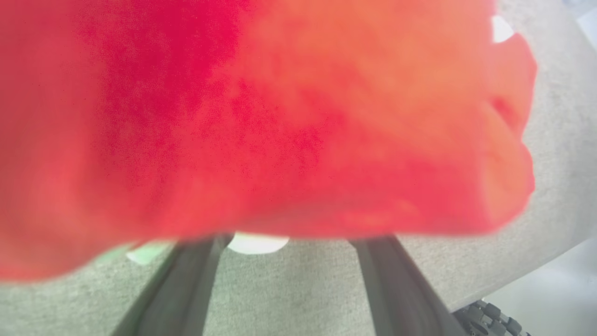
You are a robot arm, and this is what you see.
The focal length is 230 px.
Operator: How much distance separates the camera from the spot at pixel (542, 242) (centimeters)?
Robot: It's about 19.7 cm away.
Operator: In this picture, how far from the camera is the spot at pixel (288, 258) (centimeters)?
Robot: It's roughly 12.5 cm from the lens.
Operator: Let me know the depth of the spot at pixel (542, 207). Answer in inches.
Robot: About 7.8 in from the camera.
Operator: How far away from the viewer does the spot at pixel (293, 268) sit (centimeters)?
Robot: The depth is 12.5 cm.
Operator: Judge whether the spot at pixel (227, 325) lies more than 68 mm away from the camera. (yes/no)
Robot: yes
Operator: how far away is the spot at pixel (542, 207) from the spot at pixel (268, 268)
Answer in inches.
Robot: That's roughly 10.0 in.
